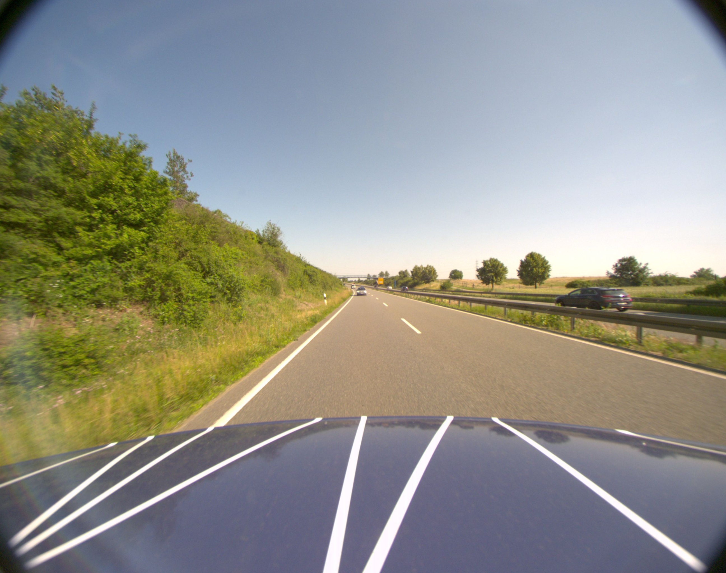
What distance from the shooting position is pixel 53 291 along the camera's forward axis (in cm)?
530

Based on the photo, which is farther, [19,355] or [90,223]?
[90,223]

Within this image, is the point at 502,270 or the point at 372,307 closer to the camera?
the point at 372,307

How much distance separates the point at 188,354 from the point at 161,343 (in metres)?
0.85

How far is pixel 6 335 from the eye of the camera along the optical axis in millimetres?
4593

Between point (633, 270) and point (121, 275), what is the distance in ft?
279

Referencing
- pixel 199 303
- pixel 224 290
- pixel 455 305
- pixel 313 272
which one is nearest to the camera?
pixel 199 303

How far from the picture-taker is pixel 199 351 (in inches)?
266

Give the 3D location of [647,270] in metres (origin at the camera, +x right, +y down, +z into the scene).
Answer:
(63.95, -4.24, 57.64)

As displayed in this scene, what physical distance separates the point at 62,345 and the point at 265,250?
76.0 feet

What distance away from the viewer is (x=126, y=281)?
282 inches

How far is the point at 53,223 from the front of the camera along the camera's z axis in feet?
18.5

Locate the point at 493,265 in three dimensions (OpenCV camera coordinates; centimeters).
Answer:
(2862, -528, 5639)

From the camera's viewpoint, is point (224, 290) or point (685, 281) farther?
point (685, 281)

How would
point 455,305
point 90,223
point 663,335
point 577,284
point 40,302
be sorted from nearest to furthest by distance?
point 40,302
point 663,335
point 90,223
point 455,305
point 577,284

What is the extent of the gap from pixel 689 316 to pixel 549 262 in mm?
49872

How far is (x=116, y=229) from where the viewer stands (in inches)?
288

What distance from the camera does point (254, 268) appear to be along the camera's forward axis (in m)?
17.0

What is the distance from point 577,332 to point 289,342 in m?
8.90

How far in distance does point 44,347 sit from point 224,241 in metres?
9.65

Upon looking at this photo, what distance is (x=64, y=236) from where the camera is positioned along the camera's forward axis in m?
6.05

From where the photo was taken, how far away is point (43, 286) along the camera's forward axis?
5.38 meters

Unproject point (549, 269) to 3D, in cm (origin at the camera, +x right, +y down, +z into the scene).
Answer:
(4082, -439, 5613)
